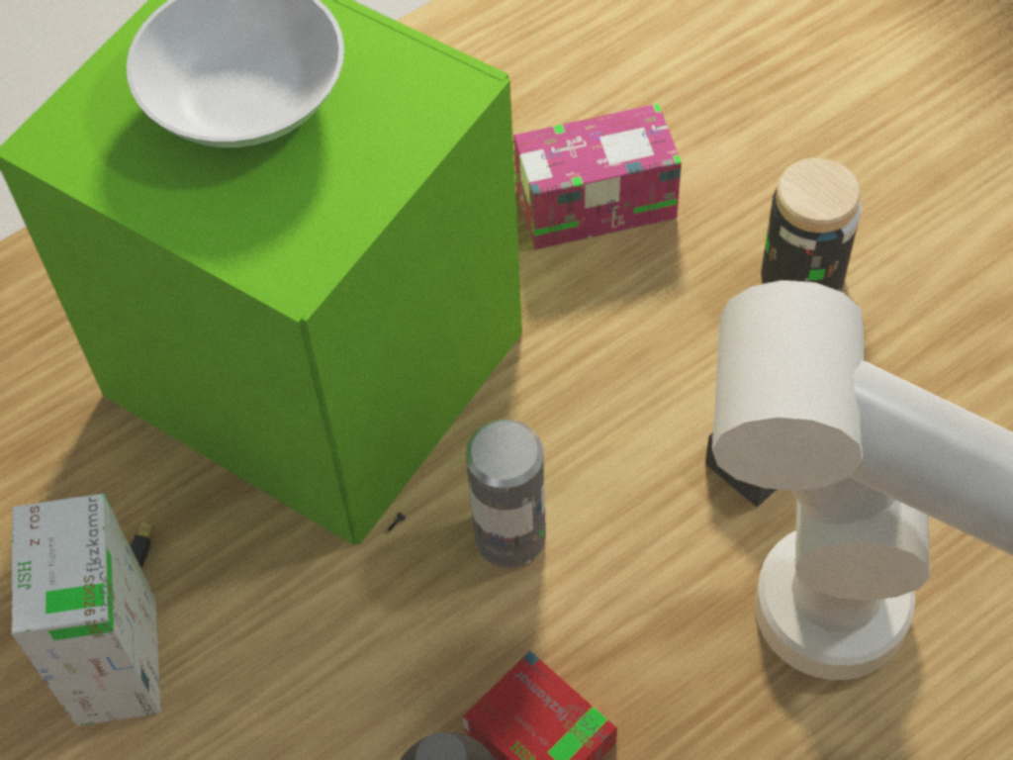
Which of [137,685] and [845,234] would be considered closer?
[137,685]

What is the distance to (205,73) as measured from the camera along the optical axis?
1.123m

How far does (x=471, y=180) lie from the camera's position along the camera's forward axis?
1139mm

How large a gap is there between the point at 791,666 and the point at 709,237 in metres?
0.380

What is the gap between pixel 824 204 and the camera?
1283 mm

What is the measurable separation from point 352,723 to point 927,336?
54.2 centimetres

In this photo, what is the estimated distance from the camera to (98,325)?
4.049ft

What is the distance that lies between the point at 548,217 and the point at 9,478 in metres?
0.469

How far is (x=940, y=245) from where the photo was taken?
1404mm

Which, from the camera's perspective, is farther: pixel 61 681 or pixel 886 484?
pixel 61 681

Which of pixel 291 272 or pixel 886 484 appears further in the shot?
pixel 291 272

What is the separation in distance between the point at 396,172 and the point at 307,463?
236mm

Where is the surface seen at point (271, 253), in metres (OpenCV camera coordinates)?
(-0.144, -0.077, 1.050)

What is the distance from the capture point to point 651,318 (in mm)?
1376

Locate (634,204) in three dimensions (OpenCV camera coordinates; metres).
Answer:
(0.104, -0.143, 1.396)

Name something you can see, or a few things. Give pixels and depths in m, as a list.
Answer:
- box (538, 717): 1.173 m

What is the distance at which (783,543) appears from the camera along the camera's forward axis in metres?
1.229

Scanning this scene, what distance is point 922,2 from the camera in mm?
1544
